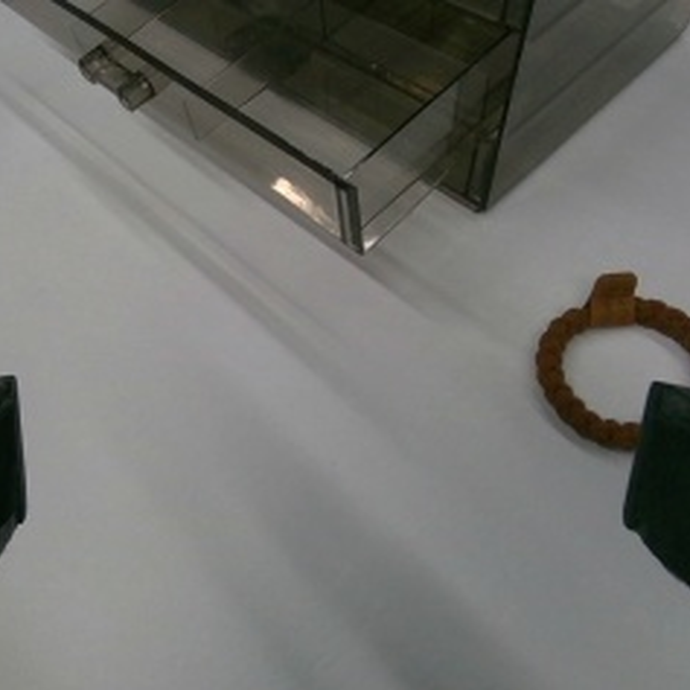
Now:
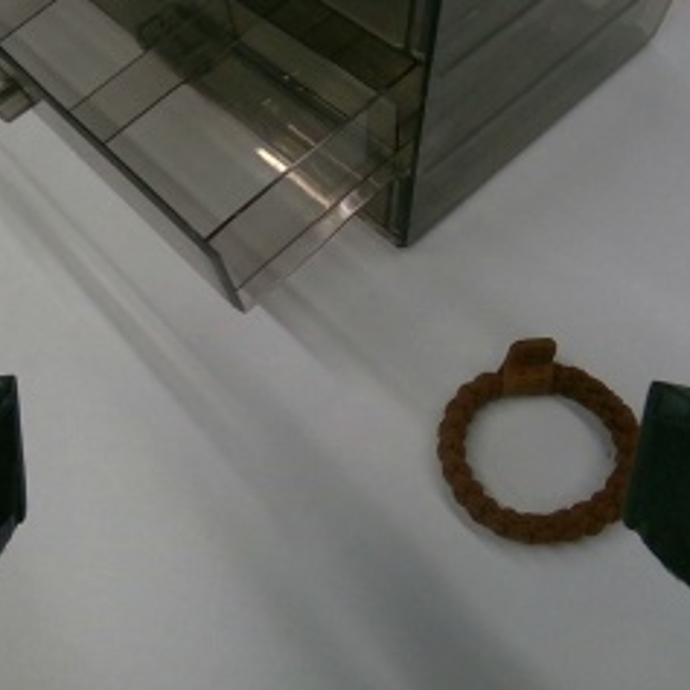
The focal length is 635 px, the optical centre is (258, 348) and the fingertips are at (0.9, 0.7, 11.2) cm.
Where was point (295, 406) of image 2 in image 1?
[399, 348]
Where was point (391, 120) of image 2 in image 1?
[481, 89]
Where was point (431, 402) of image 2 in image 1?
[523, 337]
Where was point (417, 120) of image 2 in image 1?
[508, 84]
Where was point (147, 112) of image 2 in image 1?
[250, 100]
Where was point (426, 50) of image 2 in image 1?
[522, 17]
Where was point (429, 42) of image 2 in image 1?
[525, 9]
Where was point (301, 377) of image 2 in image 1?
[401, 323]
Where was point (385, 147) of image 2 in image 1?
[471, 117]
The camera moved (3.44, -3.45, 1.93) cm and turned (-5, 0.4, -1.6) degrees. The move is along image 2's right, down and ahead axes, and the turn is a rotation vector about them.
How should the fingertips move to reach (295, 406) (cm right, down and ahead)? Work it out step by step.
Same point in image 1: (399, 348)
Lens distortion: small
With the camera's turn undone = (399, 348) rotated by (5, -0.4, 1.6) degrees = (396, 296)
Shift in y = 296 - 406 = -110 px
Pixels from centre = 296 - 348 = -52 px
Depth = (focal length * move down - pixels from centre * move ahead) / shift = (635 * (-3.45) - (-52) * 1.93) / (-110) = (-2190.75 - (-100.36)) / (-110) = -2090.39 / (-110) = 19.0 cm
Right of the camera = (x - centre x) * depth / focal length = (295 - 258) * 19.0 / 635 = 1.1 cm
Down from the camera = (y - centre y) * depth / focal length = (406 - 348) * 19.0 / 635 = 1.7 cm
From the fingertips = (right, down, depth) - fingertips = (1.1, 1.7, 19.0) - (0.9, 0.7, 11.2) = (0.2, 1.0, 7.8) cm
Would the fingertips close on that exact spot? no
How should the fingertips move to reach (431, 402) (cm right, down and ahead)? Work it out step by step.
Same point in image 1: (523, 337)
Lens distortion: small
With the camera's turn undone = (523, 337) rotated by (5, -0.4, 1.6) degrees = (520, 289)
Shift in y = 289 - 402 = -113 px
Pixels from centre = 289 - 348 = -59 px
Depth = (focal length * move down - pixels from centre * move ahead) / shift = (635 * (-3.45) - (-59) * 1.93) / (-113) = (-2190.75 - (-113.87)) / (-113) = -2076.88 / (-113) = 18.4 cm
Right of the camera = (x - centre x) * depth / focal length = (431 - 258) * 18.4 / 635 = 5.0 cm
Down from the camera = (y - centre y) * depth / focal length = (402 - 348) * 18.4 / 635 = 1.6 cm
From the fingertips = (right, down, depth) - fingertips = (5.0, 1.6, 18.4) - (0.9, 0.7, 11.2) = (4.1, 0.9, 7.2) cm
Would the fingertips close on that exact spot? no
